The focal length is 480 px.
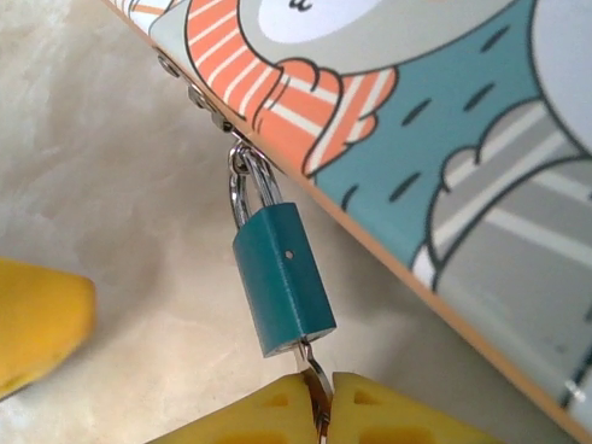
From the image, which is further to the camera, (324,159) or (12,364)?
(12,364)

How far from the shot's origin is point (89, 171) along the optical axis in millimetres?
202

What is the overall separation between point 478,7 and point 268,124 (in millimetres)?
25

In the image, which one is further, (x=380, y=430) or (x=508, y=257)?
(x=380, y=430)

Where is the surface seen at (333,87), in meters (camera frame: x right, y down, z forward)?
(0.004, -0.015, 0.052)

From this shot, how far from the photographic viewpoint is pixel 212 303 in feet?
0.460

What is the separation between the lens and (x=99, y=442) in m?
0.138

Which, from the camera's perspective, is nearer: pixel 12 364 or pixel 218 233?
pixel 12 364

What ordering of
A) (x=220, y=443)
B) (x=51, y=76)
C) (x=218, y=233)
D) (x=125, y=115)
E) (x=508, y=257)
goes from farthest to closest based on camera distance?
1. (x=51, y=76)
2. (x=125, y=115)
3. (x=218, y=233)
4. (x=220, y=443)
5. (x=508, y=257)

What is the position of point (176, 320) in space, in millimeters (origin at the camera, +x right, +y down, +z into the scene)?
(-36, 30, 144)

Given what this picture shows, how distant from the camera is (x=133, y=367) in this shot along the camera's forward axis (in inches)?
5.68

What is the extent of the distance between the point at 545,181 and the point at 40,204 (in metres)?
0.217

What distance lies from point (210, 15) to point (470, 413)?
0.089 metres

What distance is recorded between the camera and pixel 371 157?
1.80 inches

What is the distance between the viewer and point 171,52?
0.234 feet

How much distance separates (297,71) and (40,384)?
15.3 centimetres

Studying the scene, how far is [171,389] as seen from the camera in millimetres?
134

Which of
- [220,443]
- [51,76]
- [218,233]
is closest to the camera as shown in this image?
[220,443]

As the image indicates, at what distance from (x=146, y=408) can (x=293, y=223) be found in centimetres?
8.1

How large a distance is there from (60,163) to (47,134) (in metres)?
0.029

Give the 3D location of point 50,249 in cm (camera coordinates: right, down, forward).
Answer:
(-9.8, 1.1, 19.1)

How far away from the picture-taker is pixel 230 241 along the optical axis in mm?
147

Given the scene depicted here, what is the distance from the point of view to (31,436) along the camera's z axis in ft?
0.497
